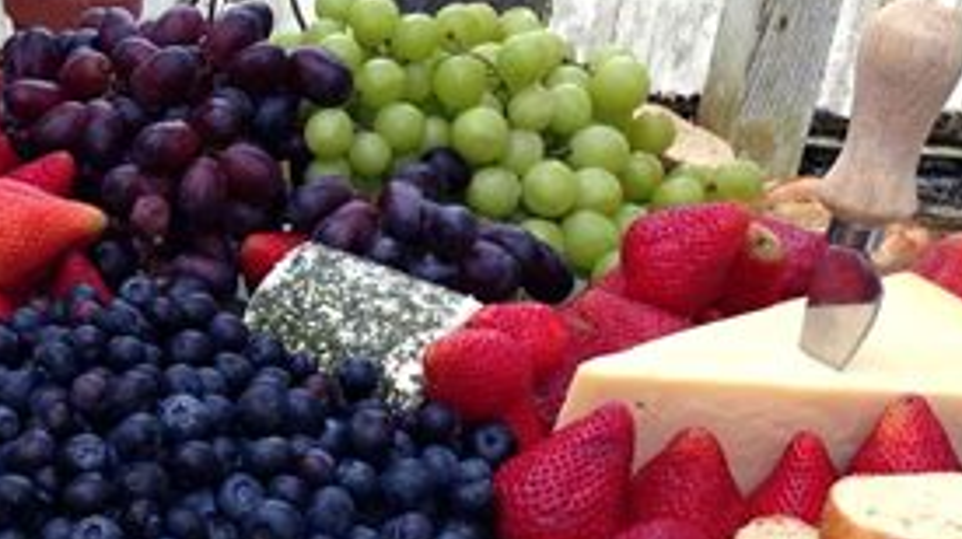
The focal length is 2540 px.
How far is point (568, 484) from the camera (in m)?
0.692
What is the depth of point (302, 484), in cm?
68.8
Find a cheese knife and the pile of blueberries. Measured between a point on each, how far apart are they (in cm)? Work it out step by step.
Cheese knife: at (879, 166), depth ≈ 68.4 cm
Pile of blueberries: at (190, 491), depth ≈ 68.9 cm
Offset across the image ≈ 20.5 cm
Depth offset = 68.9 - 68.4 = 0.5 cm
Distance = √(offset across the image² + depth offset²) = √(20.5² + 0.5²) = 20.5 cm
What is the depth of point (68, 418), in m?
0.700
